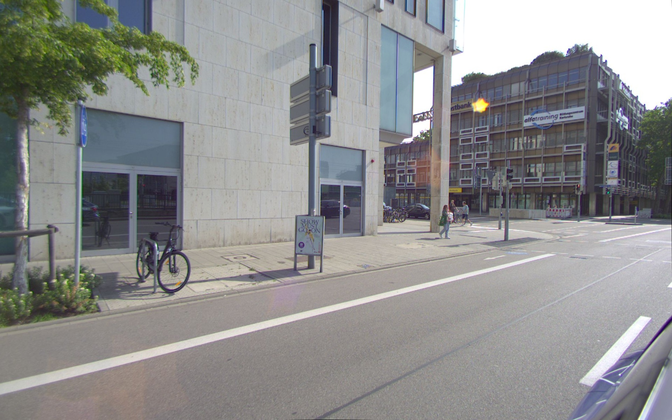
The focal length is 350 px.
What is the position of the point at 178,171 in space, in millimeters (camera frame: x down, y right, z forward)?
(-962, -4391, 9971)

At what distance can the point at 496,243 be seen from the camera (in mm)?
14094

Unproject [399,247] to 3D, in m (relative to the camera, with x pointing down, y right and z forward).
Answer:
(1.36, 2.32, 11.86)

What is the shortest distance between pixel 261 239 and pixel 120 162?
183 inches

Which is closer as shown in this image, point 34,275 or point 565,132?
point 34,275

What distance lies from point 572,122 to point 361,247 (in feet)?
160

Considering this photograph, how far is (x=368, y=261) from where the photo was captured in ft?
30.2

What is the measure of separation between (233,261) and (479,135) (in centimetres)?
5606

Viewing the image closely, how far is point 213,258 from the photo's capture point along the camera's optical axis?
881 cm

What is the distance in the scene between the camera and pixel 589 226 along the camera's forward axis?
23089 millimetres

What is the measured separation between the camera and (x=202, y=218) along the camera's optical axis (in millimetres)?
10343

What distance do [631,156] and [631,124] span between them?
21.5 ft

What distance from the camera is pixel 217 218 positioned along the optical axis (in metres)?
10.7

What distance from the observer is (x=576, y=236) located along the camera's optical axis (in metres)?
16.9

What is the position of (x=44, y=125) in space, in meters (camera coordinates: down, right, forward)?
(-1.24, -4.58, 5.55)

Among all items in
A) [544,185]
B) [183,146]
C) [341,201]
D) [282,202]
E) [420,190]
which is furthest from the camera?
[420,190]

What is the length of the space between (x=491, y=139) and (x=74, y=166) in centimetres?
5555

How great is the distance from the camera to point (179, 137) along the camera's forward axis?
32.6ft

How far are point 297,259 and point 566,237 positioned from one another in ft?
45.9

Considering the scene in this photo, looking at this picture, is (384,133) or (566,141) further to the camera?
(566,141)

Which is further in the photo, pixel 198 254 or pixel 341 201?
pixel 341 201

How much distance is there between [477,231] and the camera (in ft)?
61.8

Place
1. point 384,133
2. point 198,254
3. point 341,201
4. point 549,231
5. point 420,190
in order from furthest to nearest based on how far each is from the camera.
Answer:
point 420,190, point 549,231, point 384,133, point 341,201, point 198,254
